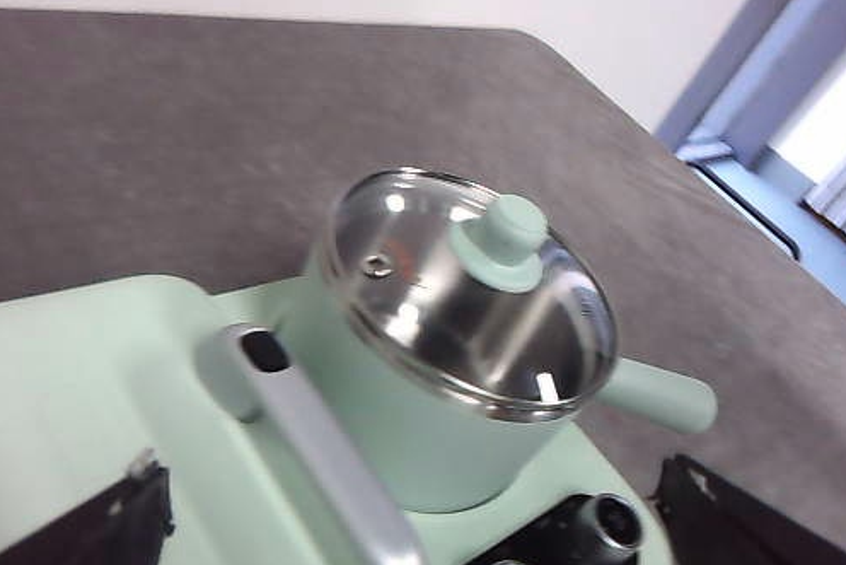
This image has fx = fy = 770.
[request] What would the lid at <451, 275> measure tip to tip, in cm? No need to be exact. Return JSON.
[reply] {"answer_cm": 15}
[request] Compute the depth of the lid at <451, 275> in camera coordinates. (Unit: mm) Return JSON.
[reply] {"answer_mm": 350}
